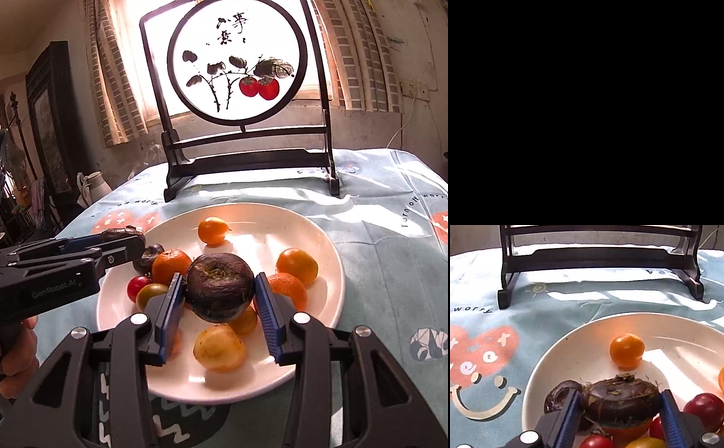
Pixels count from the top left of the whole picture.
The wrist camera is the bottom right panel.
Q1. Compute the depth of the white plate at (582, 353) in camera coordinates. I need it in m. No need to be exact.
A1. Its depth is about 0.24 m.

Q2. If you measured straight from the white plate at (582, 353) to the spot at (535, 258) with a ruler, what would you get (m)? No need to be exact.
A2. Just about 0.23 m.

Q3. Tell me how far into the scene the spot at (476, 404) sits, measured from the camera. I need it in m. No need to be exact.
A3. About 0.21 m from the camera.

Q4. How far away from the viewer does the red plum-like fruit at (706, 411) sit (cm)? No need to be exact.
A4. That's 16 cm.

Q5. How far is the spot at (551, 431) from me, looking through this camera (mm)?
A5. The spot at (551, 431) sits about 88 mm away.

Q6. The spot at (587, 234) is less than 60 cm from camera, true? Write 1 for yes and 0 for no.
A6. 0

